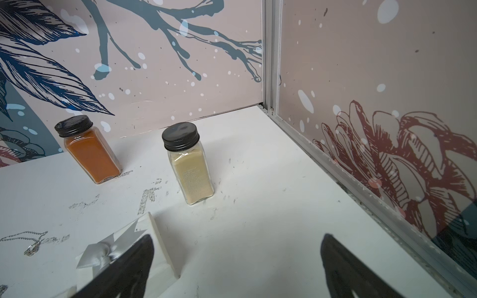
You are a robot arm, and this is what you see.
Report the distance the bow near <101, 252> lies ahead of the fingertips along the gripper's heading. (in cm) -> approximately 4.0 cm
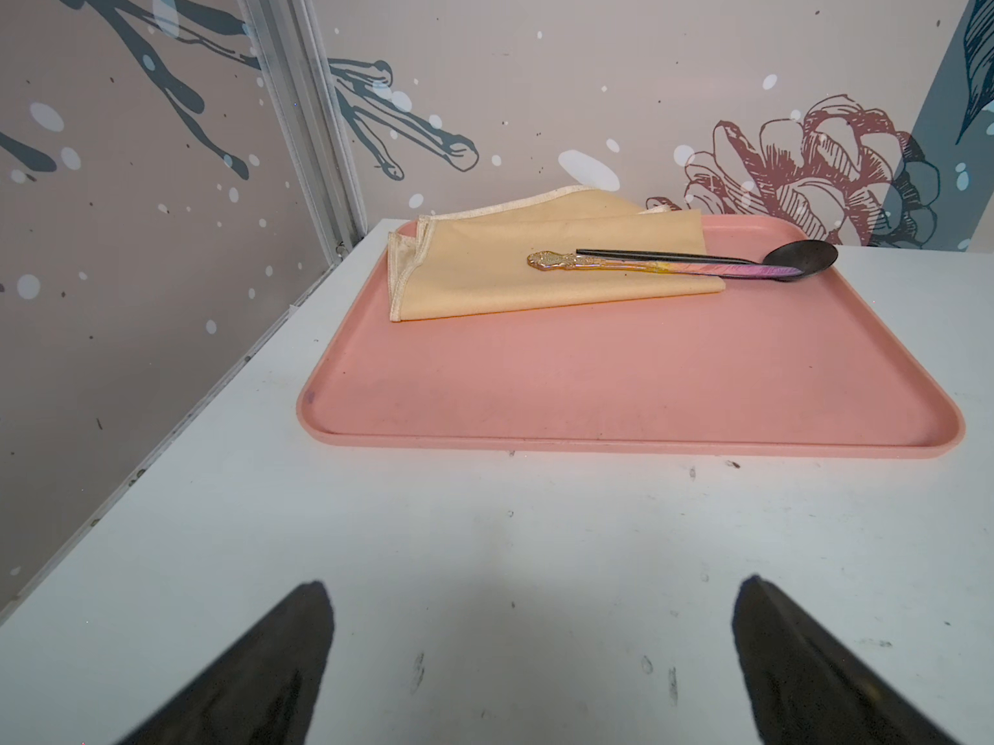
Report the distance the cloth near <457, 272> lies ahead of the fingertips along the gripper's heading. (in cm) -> approximately 29.1 cm
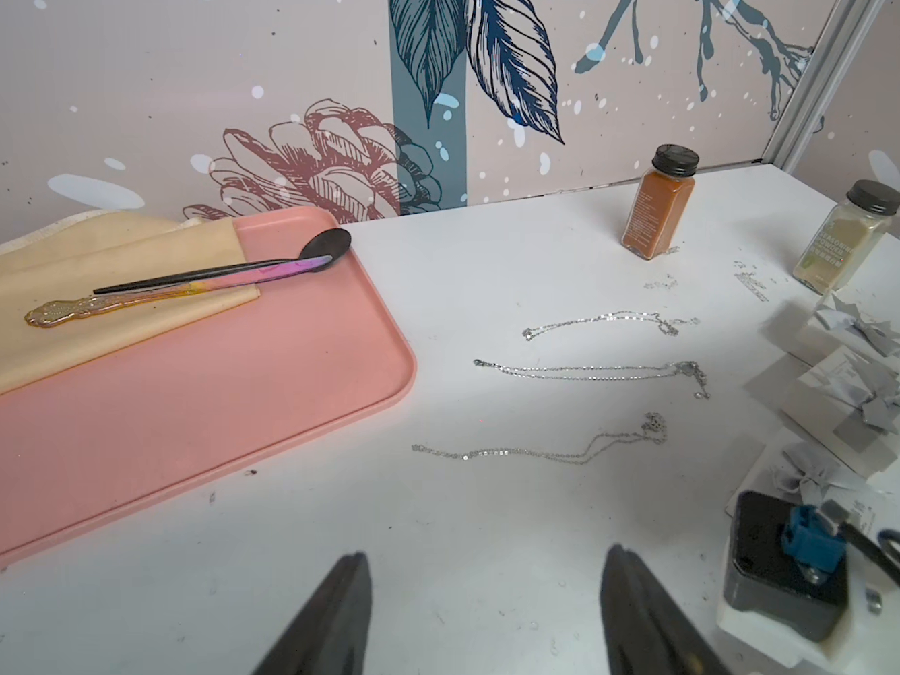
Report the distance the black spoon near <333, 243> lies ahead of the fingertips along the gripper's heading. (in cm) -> approximately 35.5 cm
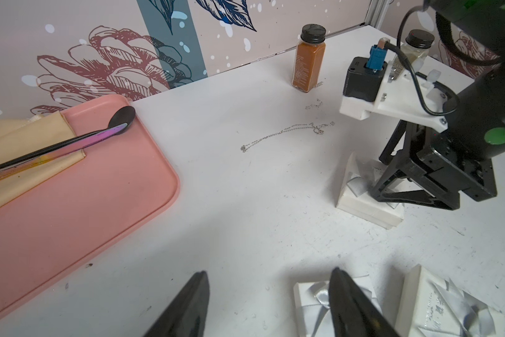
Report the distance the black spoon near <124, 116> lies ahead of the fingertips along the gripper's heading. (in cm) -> approximately 28.4 cm
